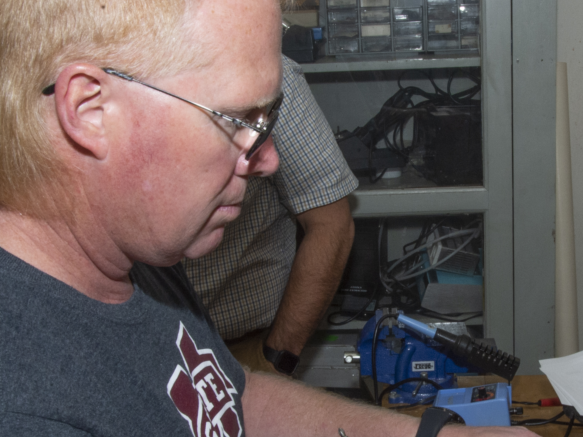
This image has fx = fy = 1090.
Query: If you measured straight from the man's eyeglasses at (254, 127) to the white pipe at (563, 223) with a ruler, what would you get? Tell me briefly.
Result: ~1.258 m
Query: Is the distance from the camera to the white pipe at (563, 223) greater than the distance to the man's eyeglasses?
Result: yes
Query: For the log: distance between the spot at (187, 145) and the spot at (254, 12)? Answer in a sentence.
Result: That's roughly 0.107 m.
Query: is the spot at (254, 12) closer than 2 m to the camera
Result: yes
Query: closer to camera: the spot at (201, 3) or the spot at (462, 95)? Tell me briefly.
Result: The spot at (201, 3), I think.
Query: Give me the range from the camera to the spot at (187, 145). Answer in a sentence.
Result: Its depth is about 0.764 m.
